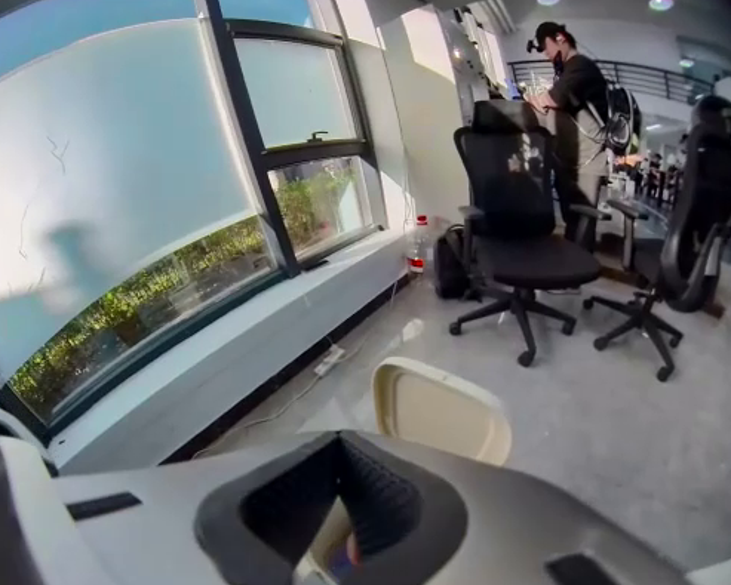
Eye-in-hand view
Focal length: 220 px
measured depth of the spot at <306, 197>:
1.361 m
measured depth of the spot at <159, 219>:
0.754 m
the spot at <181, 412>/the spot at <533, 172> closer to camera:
The spot at <181, 412>
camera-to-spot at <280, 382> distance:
1.000 m
